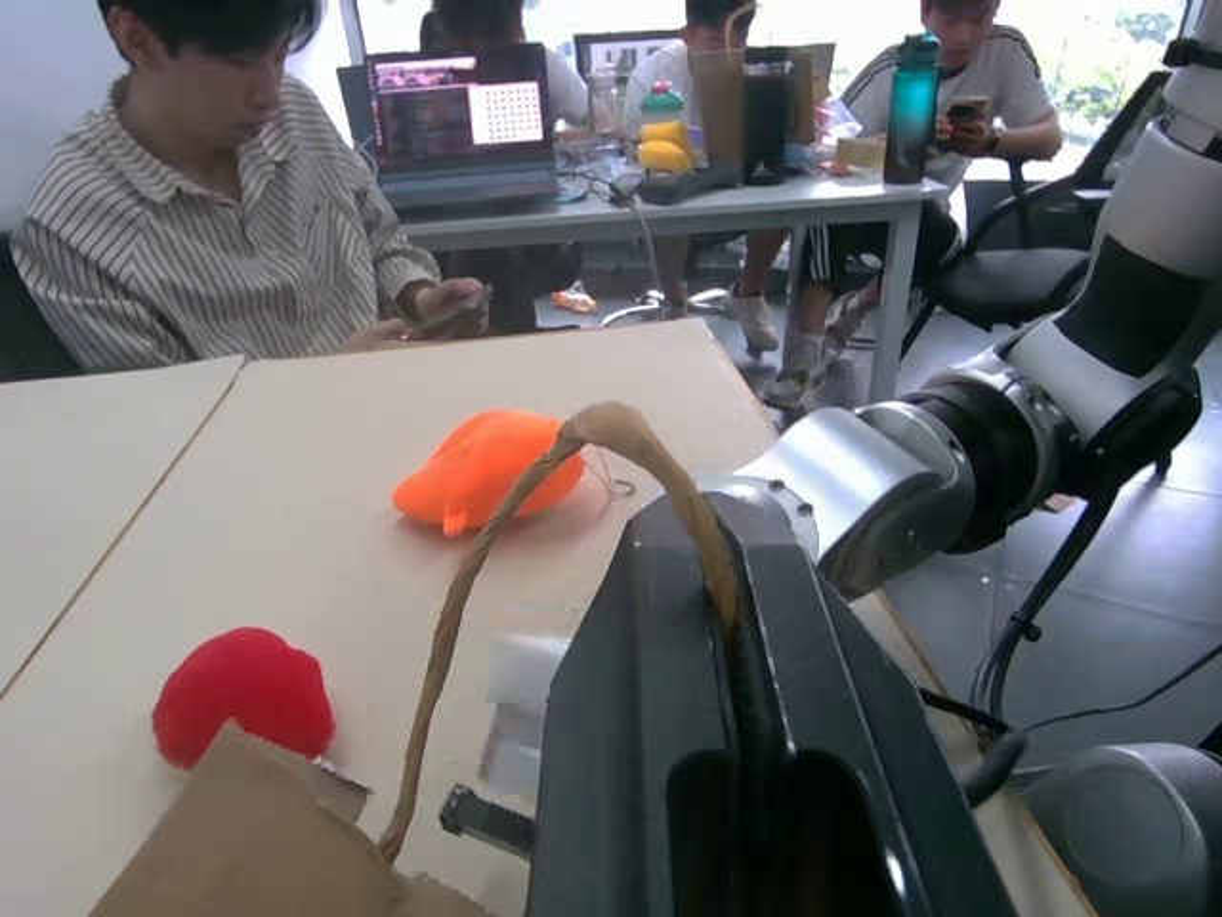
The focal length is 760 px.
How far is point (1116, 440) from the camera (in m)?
0.295
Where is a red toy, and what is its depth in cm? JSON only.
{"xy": [243, 677], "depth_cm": 30.9}
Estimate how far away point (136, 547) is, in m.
0.459
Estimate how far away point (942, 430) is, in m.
0.281
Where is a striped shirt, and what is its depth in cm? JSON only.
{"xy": [146, 268], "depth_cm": 85.8}
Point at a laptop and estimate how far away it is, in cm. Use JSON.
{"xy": [461, 125], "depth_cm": 139.7}
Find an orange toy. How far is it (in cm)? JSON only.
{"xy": [472, 469], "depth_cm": 42.6}
